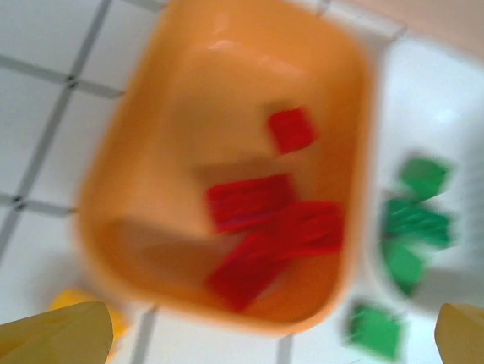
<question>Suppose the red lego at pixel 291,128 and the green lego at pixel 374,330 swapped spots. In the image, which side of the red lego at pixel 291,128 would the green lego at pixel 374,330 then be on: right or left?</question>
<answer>left</answer>
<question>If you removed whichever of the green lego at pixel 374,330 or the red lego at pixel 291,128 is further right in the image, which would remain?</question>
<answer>the red lego</answer>
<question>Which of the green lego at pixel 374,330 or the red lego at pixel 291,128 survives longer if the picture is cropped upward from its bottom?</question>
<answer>the red lego</answer>
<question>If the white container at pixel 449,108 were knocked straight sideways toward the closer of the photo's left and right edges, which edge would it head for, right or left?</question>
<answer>right</answer>
